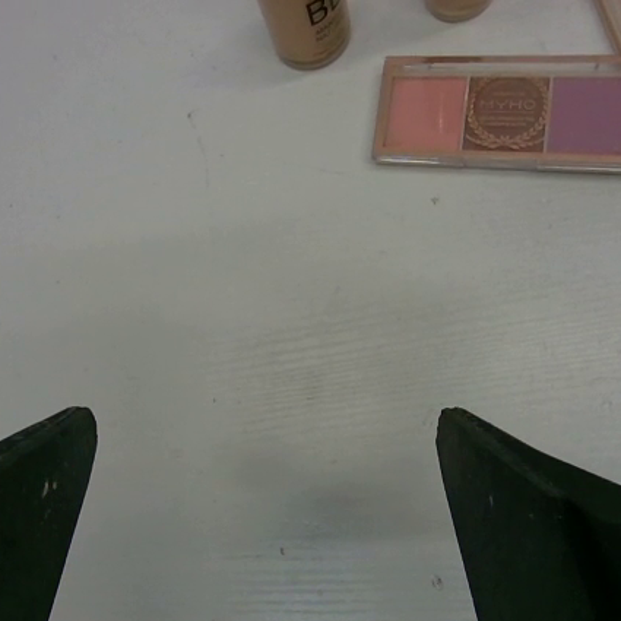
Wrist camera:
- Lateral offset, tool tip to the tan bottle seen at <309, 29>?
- 1.6 centimetres to the right
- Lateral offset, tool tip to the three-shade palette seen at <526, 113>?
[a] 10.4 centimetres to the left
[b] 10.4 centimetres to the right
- [b] 10.4 centimetres to the right
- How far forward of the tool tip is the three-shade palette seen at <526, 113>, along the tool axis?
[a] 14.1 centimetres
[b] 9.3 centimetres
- [a] 14.1 centimetres
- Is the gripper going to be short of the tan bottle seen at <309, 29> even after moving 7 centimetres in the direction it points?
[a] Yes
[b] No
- [a] Yes
